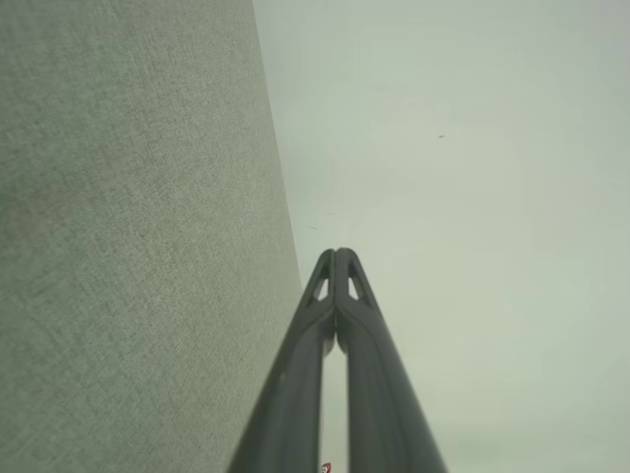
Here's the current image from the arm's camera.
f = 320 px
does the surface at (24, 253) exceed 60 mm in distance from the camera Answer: Yes.
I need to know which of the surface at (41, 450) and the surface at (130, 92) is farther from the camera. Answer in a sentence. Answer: Of the surface at (41, 450) and the surface at (130, 92), the more distant from the viewpoint is the surface at (130, 92).
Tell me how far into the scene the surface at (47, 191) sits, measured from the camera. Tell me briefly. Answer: The depth at the surface at (47, 191) is 138 mm.
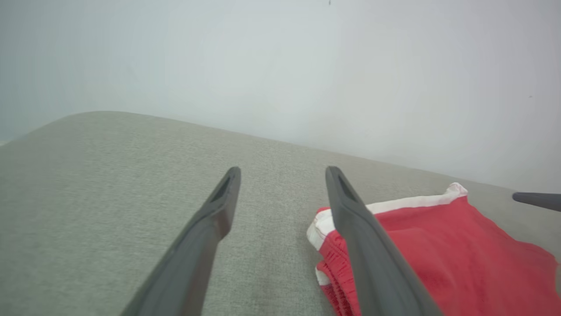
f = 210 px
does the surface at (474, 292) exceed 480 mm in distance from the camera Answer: No.
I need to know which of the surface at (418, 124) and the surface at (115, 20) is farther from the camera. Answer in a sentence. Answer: Of the surface at (418, 124) and the surface at (115, 20), the more distant from the viewpoint is the surface at (418, 124).
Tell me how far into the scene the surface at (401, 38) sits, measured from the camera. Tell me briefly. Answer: The depth at the surface at (401, 38) is 445 mm.
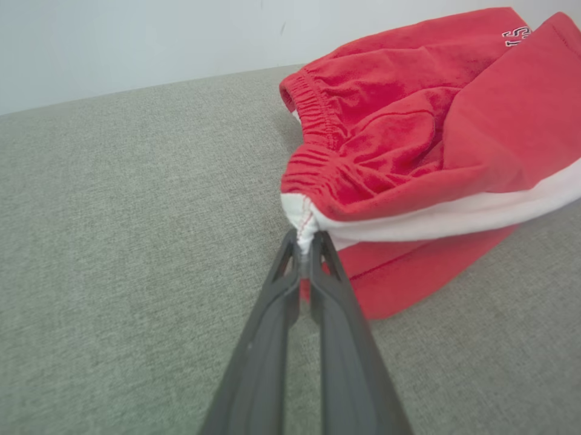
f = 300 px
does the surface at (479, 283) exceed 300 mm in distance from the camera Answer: No.
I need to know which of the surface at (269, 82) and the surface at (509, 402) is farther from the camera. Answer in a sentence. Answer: Of the surface at (269, 82) and the surface at (509, 402), the more distant from the viewpoint is the surface at (269, 82).
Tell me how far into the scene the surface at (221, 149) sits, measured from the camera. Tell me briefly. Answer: The depth at the surface at (221, 149) is 214 mm.
